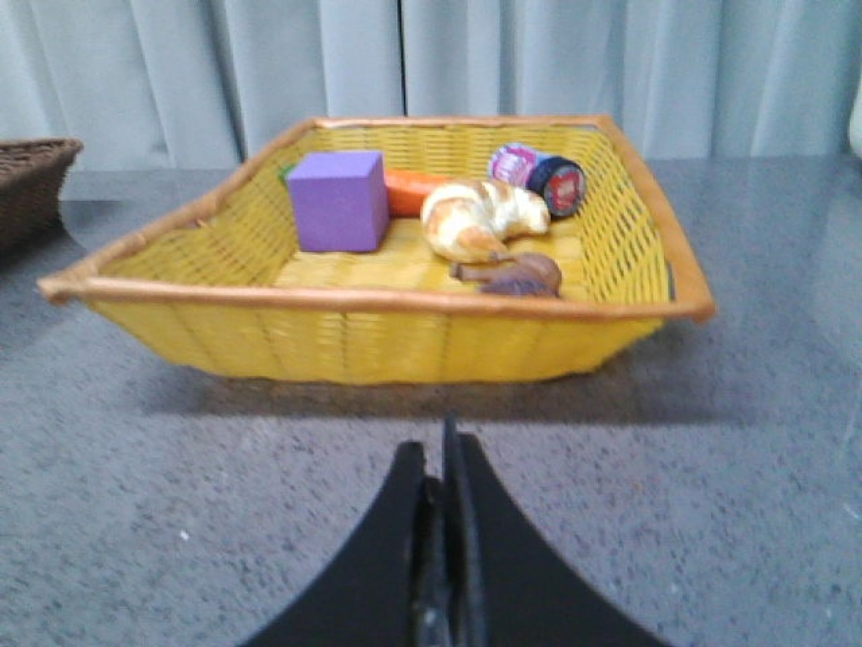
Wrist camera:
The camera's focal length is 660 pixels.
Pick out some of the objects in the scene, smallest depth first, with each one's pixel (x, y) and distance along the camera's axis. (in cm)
- brown ginger root: [535, 274]; 36.8 cm
- yellow basket: [220, 283]; 40.4 cm
- croissant: [463, 221]; 45.1 cm
- purple box: [340, 200]; 47.5 cm
- purple can: [559, 181]; 51.4 cm
- orange carrot: [407, 189]; 53.7 cm
- brown wicker basket: [32, 171]; 54.3 cm

